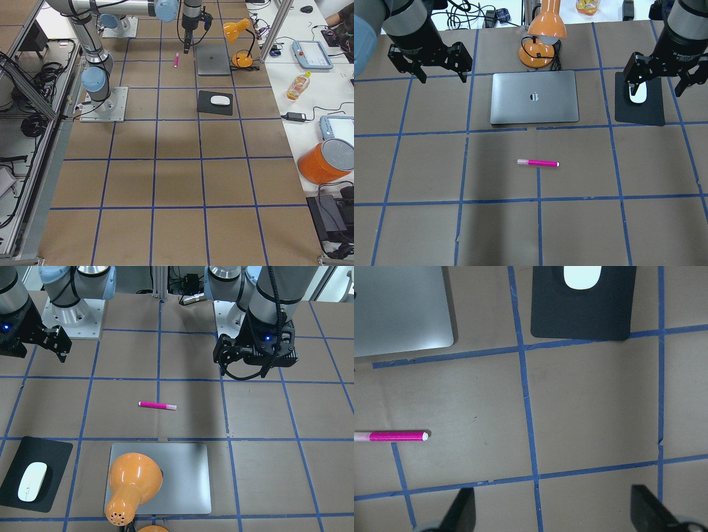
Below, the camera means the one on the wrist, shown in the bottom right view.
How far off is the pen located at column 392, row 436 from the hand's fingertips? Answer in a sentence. The Euclidean distance from the gripper fingertips to the pen located at column 392, row 436 is 38.5 cm.
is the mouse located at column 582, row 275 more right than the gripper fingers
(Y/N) Y
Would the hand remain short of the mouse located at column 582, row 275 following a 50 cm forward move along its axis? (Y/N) N
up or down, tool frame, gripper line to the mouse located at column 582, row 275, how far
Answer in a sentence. The up/down move of the end effector in its own frame that lines it up with the mouse located at column 582, row 275 is 22.8 cm up.
